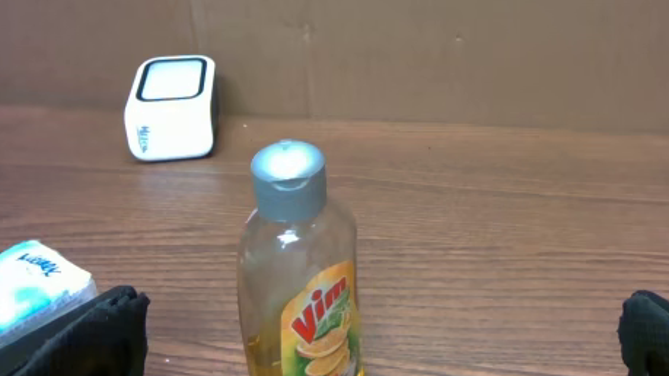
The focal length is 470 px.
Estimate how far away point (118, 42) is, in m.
0.64
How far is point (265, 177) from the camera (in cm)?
19.2
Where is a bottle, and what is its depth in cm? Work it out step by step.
Position in the image: (298, 255)
Edges: (238, 276), (354, 269)
Apparent size = sqrt((354 - 238)^2 + (276 - 269)^2) = 116 px
Real size ≈ 5.3 cm
Depth = focal length * real size / apparent size = 470 * 5.3 / 116 = 21.5 cm
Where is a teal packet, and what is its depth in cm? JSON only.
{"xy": [18, 289], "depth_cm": 19.9}
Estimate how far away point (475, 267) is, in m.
0.38
